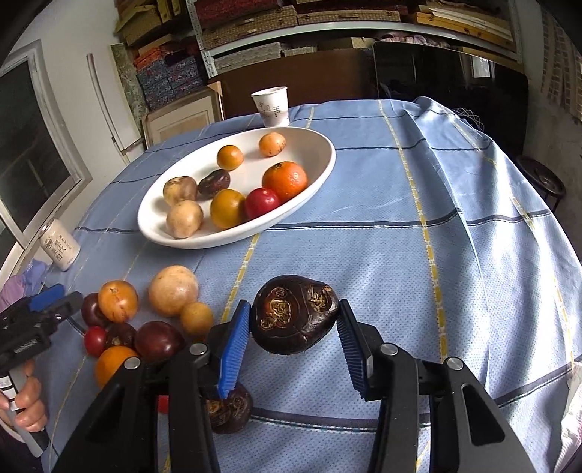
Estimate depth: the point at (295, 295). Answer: About 11.5cm
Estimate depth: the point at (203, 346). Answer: About 7.6cm
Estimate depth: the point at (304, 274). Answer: About 18.1cm
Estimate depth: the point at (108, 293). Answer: About 16.0cm
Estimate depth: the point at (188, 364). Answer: About 6.5cm
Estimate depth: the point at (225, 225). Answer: About 21.3cm
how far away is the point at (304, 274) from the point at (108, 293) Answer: About 18.3cm
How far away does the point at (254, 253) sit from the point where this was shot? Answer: About 20.8cm
